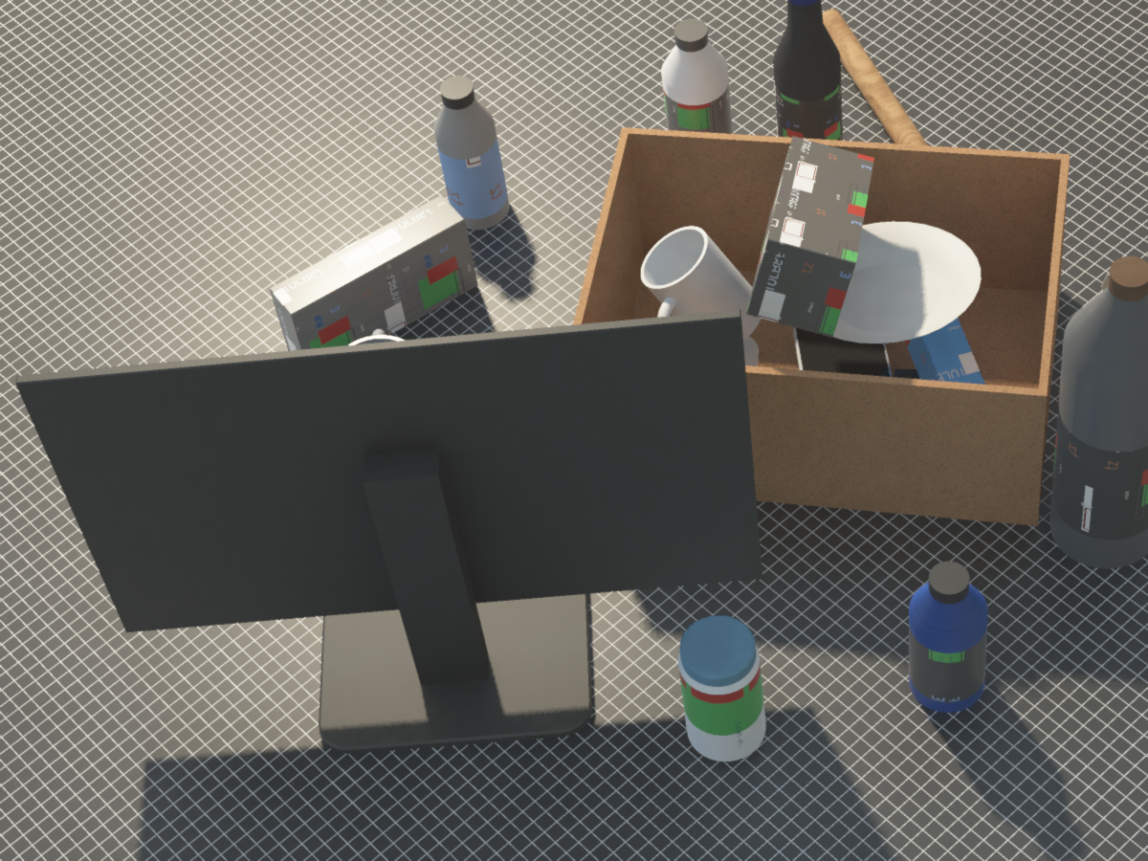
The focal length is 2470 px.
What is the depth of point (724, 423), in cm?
177.6
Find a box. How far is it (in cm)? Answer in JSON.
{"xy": [812, 237], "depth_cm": 192.0}
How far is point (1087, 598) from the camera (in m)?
1.981
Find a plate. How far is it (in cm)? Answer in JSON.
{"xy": [906, 283], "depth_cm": 205.5}
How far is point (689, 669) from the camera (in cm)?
183.7
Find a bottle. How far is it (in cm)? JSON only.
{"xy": [470, 156], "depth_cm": 223.0}
